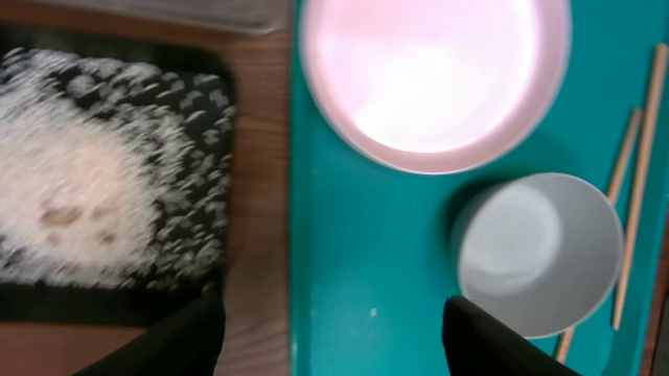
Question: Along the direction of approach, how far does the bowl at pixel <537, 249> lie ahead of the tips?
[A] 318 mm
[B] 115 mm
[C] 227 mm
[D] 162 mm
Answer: D

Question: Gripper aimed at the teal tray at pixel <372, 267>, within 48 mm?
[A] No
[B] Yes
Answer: A

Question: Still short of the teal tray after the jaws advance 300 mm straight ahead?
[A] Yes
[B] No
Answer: B

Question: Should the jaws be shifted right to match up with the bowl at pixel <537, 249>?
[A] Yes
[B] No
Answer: A

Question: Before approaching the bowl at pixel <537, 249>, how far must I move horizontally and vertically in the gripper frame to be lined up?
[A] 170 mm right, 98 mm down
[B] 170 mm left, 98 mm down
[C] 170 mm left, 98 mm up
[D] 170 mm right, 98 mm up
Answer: A

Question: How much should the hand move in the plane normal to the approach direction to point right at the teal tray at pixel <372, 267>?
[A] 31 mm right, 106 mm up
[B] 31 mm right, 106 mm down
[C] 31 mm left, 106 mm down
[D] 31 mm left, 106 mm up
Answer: B

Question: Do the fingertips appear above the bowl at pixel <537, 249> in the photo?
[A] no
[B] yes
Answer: A

